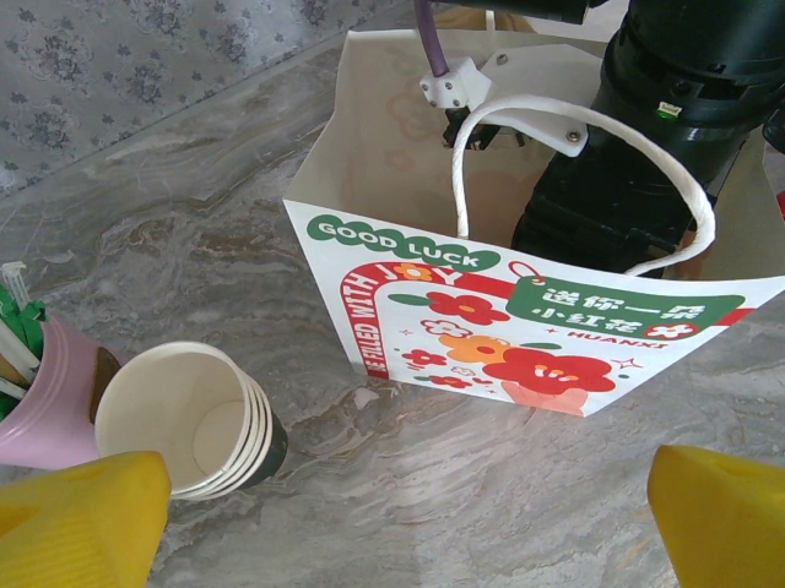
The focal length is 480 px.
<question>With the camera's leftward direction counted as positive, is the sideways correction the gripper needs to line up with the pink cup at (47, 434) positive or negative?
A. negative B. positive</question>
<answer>B</answer>
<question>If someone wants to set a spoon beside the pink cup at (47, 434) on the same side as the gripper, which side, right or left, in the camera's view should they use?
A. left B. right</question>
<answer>B</answer>
